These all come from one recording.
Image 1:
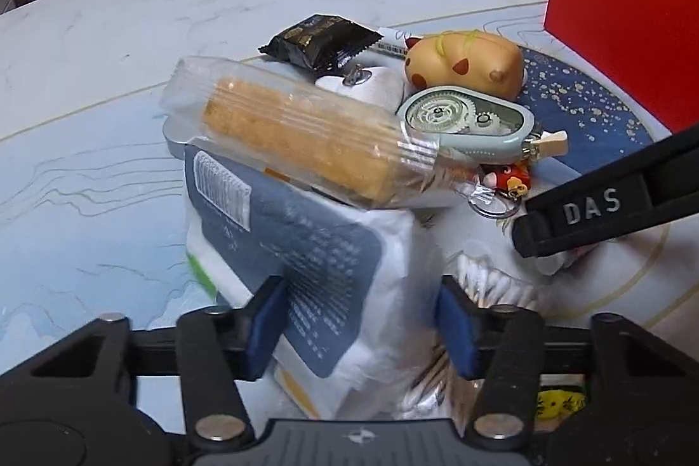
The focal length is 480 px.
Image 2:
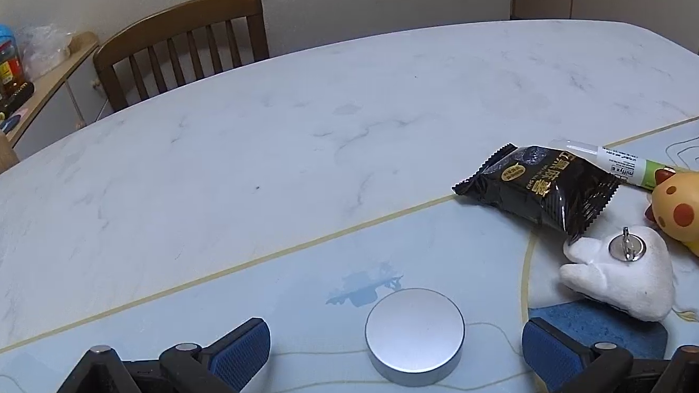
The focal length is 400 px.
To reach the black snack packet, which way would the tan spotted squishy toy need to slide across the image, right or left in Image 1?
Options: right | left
left

